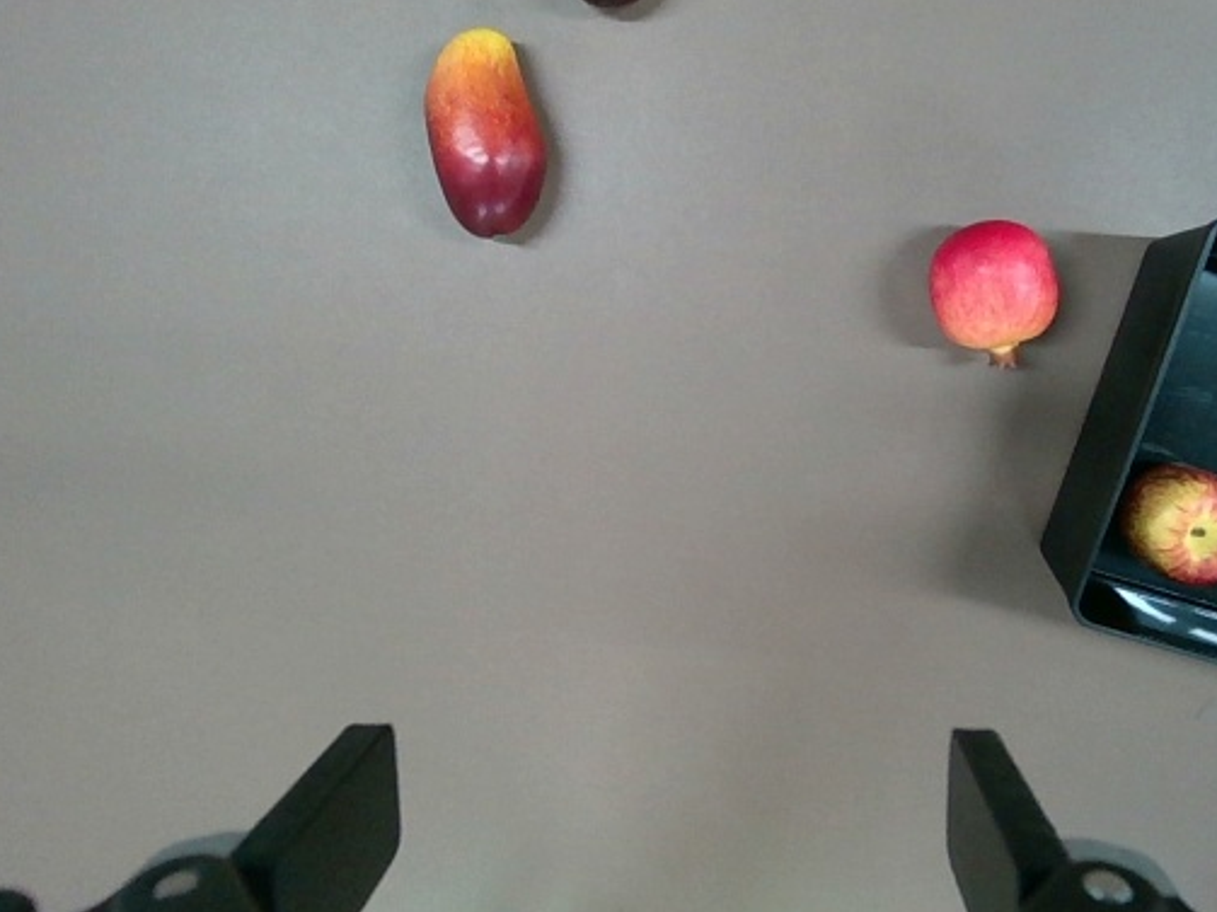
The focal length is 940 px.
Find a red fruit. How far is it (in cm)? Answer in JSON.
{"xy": [990, 274], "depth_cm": 53.3}
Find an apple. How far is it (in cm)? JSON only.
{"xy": [1189, 521], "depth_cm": 55.7}
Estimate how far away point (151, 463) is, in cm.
64.4
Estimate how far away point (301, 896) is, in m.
0.118
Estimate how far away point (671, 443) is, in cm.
62.9
